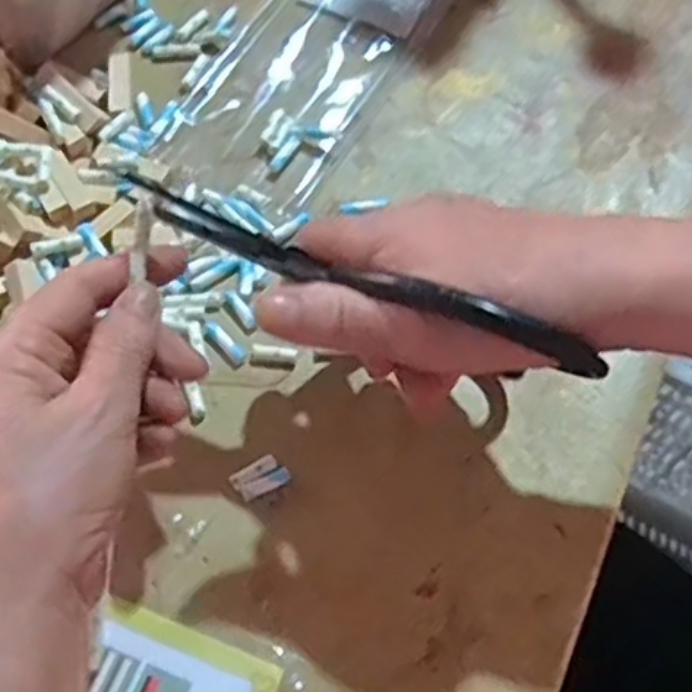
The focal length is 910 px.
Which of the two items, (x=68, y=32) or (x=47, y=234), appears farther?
(x=68, y=32)

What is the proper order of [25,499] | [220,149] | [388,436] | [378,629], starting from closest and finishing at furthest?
1. [25,499]
2. [378,629]
3. [388,436]
4. [220,149]

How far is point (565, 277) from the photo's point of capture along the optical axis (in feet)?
0.933

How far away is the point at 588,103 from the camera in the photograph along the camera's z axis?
0.485 m

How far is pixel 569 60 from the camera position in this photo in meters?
0.497

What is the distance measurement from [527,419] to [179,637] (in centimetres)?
17.2

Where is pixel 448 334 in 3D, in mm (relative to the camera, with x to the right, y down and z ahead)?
(33, -4, 291)

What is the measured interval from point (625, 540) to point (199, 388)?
0.369m

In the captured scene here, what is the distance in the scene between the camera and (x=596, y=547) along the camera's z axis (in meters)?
0.376

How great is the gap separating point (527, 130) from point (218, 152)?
0.161m

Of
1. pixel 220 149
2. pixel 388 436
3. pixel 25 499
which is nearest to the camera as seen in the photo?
pixel 25 499

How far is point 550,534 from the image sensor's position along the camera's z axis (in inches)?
14.93

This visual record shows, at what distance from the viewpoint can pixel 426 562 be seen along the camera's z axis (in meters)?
0.375

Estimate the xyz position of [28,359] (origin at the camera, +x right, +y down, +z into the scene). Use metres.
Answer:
(-0.103, 0.004, 0.292)

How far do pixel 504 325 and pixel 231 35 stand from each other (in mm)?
292

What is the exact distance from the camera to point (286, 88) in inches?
18.96

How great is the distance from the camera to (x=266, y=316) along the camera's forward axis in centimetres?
29.9

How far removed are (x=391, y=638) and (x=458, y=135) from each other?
256mm

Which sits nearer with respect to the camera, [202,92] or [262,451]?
[262,451]

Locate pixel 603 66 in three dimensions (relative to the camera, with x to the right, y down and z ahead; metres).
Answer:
(0.140, -0.153, 0.500)

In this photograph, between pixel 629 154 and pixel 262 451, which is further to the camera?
pixel 629 154

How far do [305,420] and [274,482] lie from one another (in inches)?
1.26

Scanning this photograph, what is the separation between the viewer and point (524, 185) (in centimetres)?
46.3
